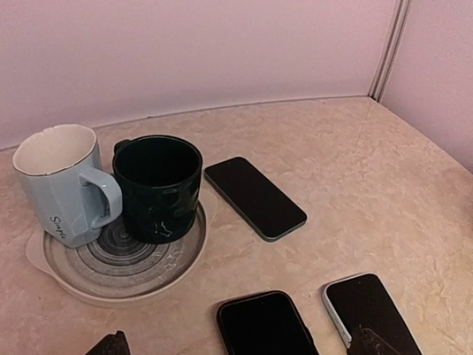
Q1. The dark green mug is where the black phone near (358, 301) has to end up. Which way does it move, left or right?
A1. left

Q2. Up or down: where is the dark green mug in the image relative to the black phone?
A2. up

